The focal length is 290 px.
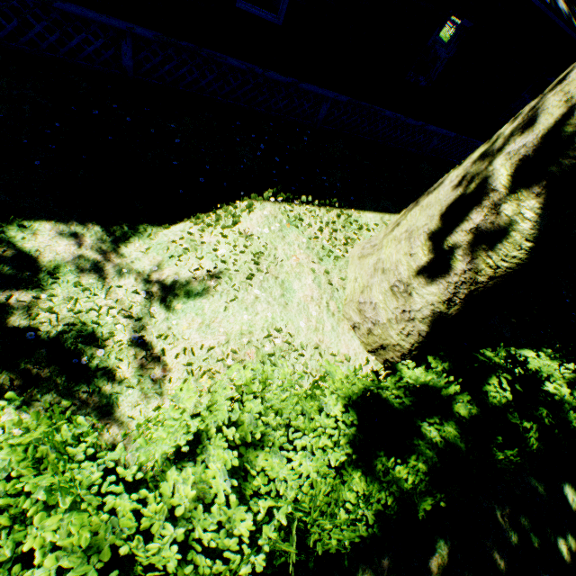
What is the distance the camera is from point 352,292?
4750mm

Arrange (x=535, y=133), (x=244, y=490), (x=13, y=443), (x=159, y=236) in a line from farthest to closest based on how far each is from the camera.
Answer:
(x=159, y=236), (x=535, y=133), (x=244, y=490), (x=13, y=443)

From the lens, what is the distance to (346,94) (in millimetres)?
8164

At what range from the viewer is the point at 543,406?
3.39 metres

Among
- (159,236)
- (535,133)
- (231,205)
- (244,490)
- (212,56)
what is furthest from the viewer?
(212,56)

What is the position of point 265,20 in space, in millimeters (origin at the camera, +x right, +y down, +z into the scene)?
(-494, -5760, 6195)

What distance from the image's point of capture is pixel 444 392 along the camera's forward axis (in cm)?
287

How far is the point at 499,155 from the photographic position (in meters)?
3.38

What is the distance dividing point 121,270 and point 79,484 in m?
3.09

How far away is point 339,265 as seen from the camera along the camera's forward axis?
17.1 feet

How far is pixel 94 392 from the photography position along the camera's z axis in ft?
10.5

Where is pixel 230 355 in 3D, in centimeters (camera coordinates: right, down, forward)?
(-72, 85, 362)

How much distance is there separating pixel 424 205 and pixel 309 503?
401 centimetres

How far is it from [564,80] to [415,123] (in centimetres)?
753

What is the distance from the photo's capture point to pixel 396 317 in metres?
4.01

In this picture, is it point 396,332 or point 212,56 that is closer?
point 396,332

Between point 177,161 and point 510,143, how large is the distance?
17.5 ft

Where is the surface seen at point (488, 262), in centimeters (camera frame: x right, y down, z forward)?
(236, -30, 339)

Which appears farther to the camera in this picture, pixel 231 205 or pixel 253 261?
pixel 231 205

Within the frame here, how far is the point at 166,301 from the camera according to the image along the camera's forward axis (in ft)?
13.0

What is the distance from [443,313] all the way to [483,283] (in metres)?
0.59

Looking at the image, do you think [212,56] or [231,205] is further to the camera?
[212,56]

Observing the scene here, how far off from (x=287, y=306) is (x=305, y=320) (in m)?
0.34
